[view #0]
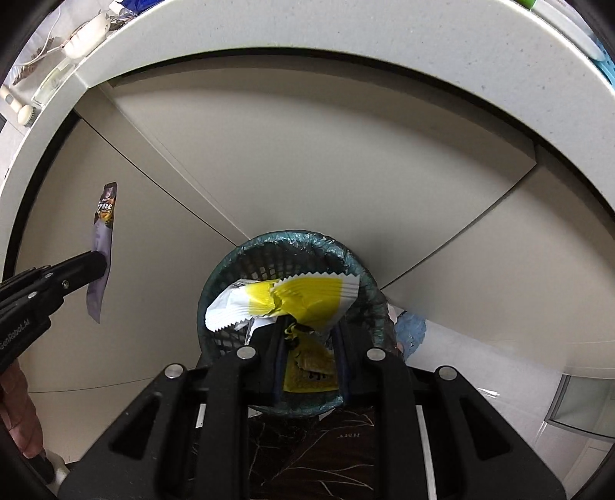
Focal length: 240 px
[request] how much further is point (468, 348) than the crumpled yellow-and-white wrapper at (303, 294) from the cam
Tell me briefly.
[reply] Point (468, 348) sits 57.9 centimeters further back.
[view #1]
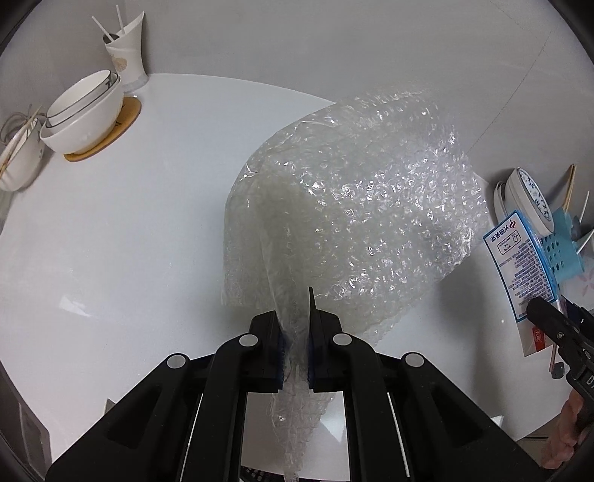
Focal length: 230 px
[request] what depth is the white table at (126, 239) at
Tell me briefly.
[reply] Roughly 22.1 centimeters.
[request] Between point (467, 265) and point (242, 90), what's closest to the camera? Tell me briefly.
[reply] Point (467, 265), I think.
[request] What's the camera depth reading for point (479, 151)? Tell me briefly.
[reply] 37.8 centimeters, roughly.
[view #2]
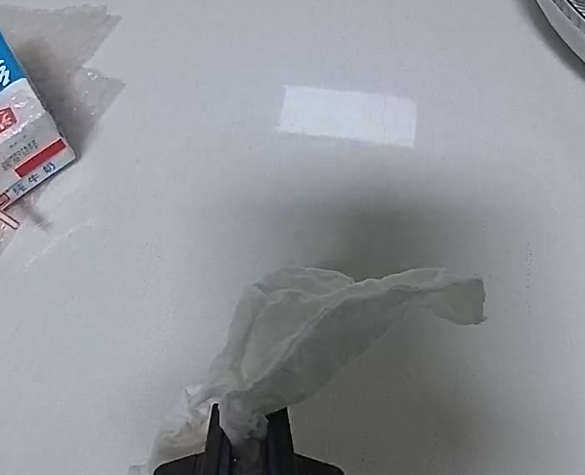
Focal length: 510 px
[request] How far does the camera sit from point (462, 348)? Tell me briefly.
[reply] It's roughly 19.4 centimeters from the lens.
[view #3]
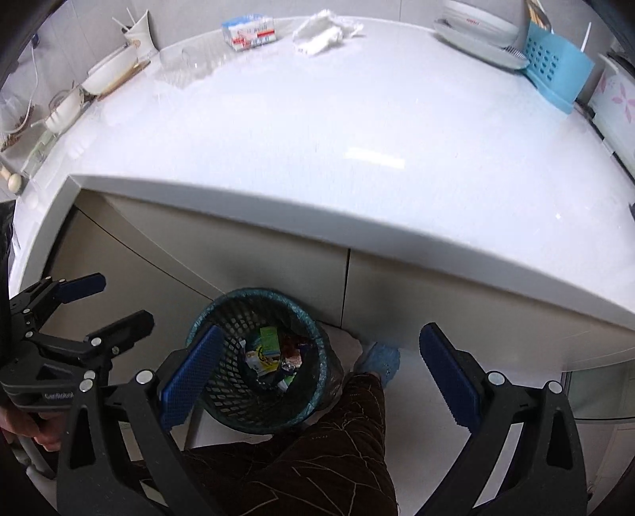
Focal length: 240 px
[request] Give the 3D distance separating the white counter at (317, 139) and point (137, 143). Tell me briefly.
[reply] 19.2 centimeters or so.
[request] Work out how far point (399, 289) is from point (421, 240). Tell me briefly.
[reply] Approximately 13.8 centimeters.
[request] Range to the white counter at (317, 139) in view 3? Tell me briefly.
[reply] Close to 14.6 centimeters.
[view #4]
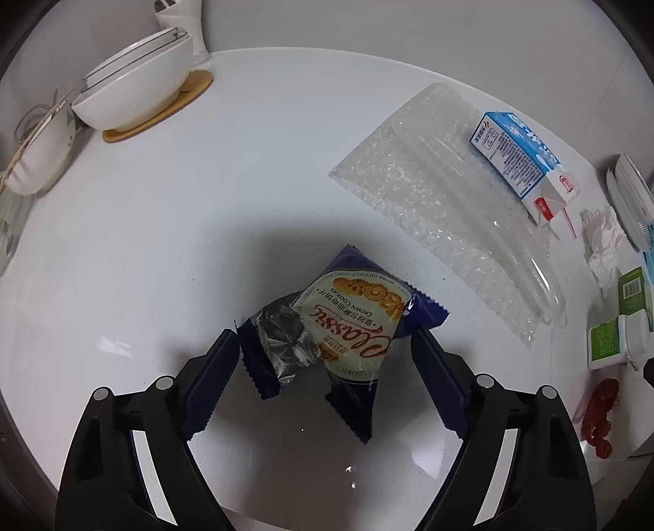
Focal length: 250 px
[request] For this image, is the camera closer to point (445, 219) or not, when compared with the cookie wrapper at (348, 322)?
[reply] no
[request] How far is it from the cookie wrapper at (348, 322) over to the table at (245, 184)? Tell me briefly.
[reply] They're about 12.7 centimeters apart.
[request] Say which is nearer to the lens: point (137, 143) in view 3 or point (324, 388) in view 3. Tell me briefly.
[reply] The nearer one is point (137, 143) in view 3.
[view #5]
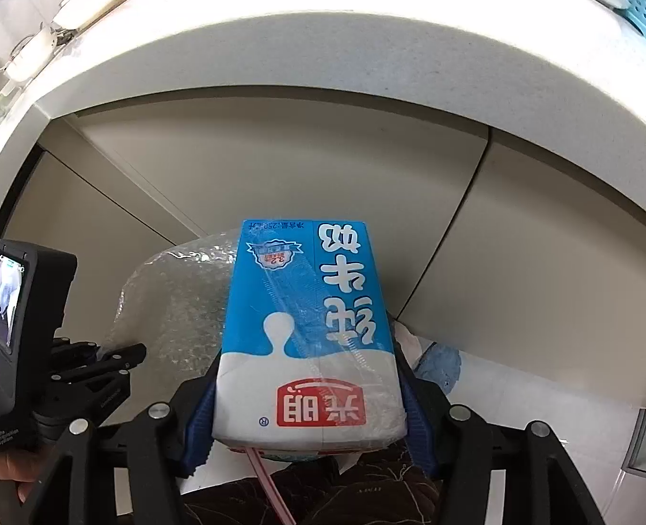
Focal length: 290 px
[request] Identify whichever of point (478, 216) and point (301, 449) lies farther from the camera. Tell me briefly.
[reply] That's point (478, 216).
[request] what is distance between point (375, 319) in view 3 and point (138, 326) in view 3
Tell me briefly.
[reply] Best guess: 38.2 centimeters.
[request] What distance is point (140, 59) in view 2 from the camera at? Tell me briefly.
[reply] 27.5 centimeters.
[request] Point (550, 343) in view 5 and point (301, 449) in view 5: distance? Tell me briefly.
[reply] Estimated: 40.3 centimeters.
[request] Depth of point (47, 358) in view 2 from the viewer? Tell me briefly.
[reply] About 19.9 centimeters from the camera.
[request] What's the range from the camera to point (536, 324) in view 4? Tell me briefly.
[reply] 13.1 centimeters, roughly.
